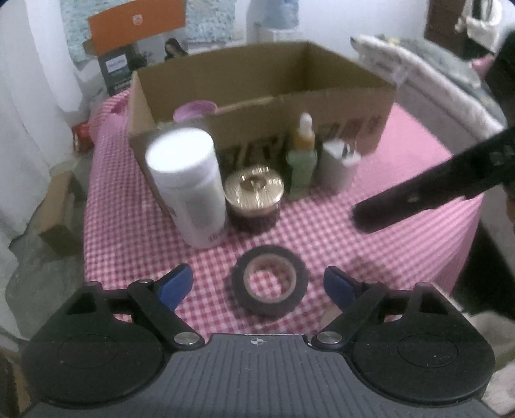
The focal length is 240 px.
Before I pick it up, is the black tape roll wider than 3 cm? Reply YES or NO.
YES.
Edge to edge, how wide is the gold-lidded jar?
5 cm.
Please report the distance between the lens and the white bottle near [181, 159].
14 cm.
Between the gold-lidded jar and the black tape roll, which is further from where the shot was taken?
The gold-lidded jar.
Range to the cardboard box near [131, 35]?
70 cm.
